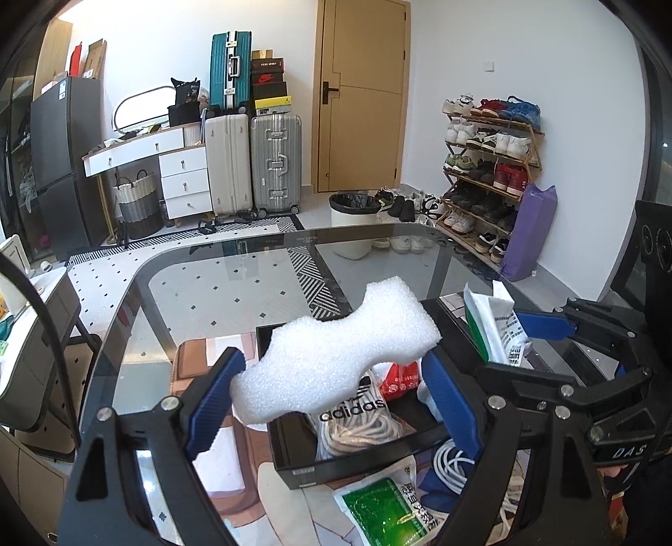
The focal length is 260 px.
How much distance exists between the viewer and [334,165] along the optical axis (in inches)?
88.79

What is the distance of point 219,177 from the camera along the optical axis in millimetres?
1526

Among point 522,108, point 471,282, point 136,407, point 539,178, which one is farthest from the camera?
point 539,178

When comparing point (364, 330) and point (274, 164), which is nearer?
point (364, 330)

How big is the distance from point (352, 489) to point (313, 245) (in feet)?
1.429

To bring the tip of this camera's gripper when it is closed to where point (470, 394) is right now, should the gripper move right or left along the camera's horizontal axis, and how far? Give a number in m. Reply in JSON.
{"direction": "right", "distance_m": 0.046}

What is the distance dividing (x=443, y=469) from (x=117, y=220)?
237.0 cm

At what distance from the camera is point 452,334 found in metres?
0.220

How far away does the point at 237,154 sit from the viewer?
1.480m

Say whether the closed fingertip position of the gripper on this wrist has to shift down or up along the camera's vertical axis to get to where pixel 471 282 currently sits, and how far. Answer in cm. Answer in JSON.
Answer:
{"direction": "up", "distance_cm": 2.9}

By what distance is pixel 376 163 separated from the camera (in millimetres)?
2381

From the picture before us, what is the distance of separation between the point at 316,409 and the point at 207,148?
1.770m

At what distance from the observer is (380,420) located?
0.150 metres

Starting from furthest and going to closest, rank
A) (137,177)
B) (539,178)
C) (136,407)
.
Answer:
(137,177) → (539,178) → (136,407)

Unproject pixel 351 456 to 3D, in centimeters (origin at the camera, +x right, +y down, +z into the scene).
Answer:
(0.9, 9.9, 11.9)

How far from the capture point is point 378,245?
53.1 cm

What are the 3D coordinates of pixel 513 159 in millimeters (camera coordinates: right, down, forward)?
(973, -650, 1043)

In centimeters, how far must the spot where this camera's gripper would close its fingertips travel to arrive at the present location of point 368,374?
8.0

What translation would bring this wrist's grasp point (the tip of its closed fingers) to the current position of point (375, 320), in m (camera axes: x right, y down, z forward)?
(0.018, -0.017, -0.023)

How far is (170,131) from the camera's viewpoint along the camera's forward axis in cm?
121.6

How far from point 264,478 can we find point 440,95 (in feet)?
8.107

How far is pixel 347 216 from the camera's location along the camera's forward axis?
1.148 m

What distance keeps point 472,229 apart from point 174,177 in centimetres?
214.2

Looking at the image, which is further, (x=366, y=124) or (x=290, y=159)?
(x=366, y=124)

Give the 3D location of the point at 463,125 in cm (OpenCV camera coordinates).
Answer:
(84.5, -100.5, 131.0)

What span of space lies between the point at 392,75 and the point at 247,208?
186.1 cm

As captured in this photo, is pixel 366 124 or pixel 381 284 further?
pixel 366 124
